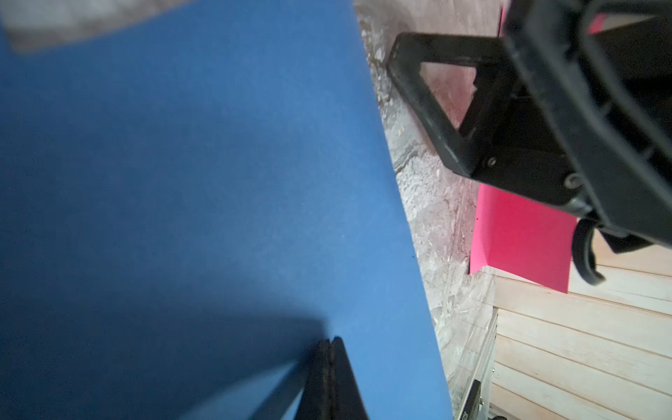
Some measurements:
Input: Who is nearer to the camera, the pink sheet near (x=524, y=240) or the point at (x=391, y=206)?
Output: The point at (x=391, y=206).
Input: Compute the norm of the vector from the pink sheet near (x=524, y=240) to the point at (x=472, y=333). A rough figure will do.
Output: Approximately 0.15 meters.
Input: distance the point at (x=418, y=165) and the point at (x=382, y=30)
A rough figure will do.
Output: Approximately 0.07 meters.
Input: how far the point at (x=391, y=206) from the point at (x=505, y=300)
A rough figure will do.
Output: Approximately 0.61 meters.
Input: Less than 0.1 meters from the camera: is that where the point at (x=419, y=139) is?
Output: No.
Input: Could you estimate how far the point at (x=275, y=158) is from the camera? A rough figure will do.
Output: Approximately 0.07 meters.
